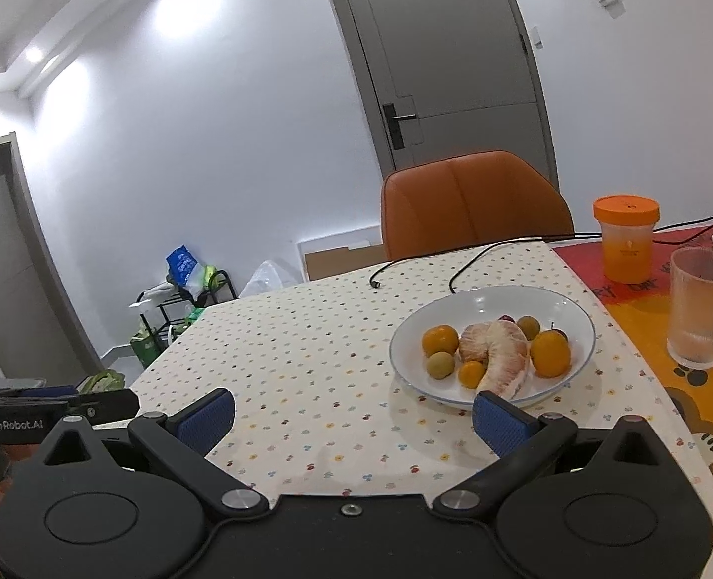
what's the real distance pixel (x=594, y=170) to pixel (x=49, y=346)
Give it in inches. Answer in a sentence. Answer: The Euclidean distance from pixel (x=594, y=170) to pixel (x=49, y=346) measures 132.6 in.
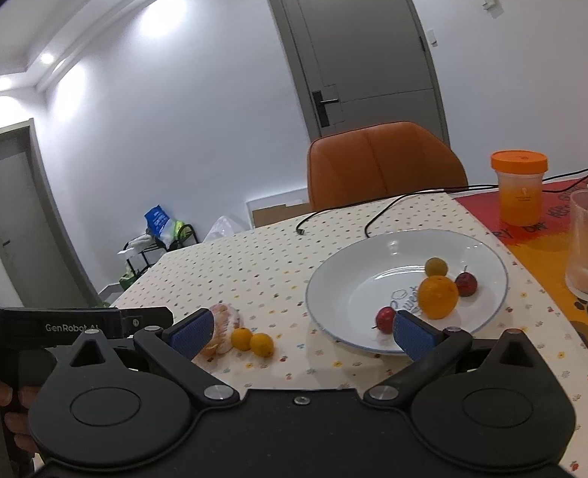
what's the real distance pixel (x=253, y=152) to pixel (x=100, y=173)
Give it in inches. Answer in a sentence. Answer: The Euclidean distance from pixel (x=253, y=152) to pixel (x=100, y=173) measures 55.2 in.
